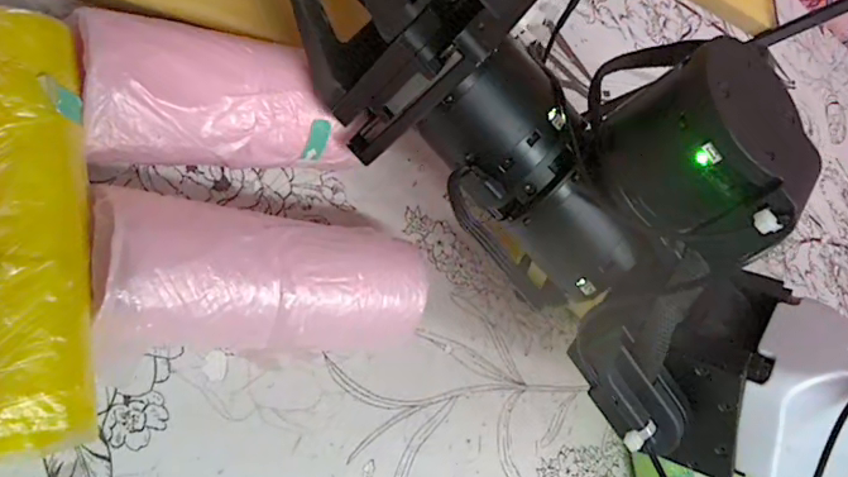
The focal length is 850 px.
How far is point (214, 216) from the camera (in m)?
0.328
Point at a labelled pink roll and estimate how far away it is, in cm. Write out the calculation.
Location: (192, 94)
Edges: (82, 86), (312, 90)
Size in the image = sqrt((312 - 82)**2 + (90 - 86)**2) = 230 px
True size ~ 9.1 cm
Distance from the camera = focal length * true size / size in the image = 850 * 9.1 / 230 = 33.6 cm
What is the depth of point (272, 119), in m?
0.362
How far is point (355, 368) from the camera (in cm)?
40.8
